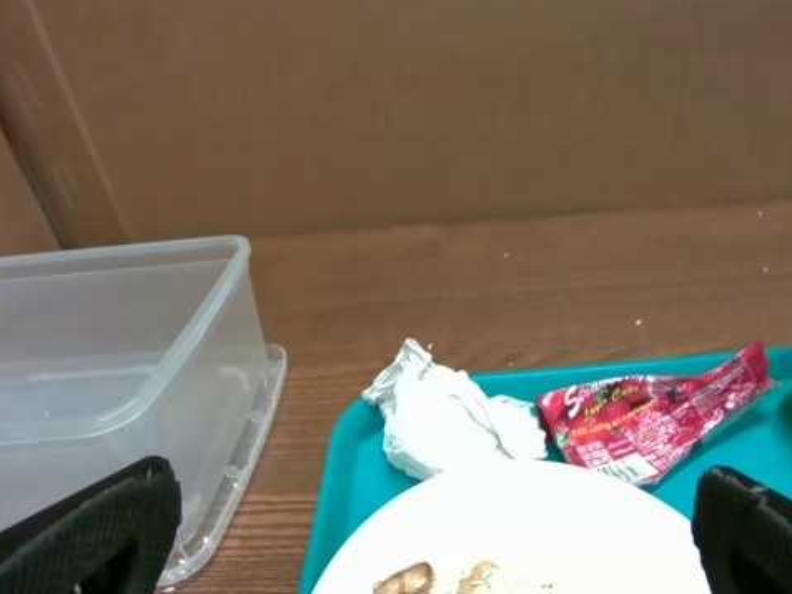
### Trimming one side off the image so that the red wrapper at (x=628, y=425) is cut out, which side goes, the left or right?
right

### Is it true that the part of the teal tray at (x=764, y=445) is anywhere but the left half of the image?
yes

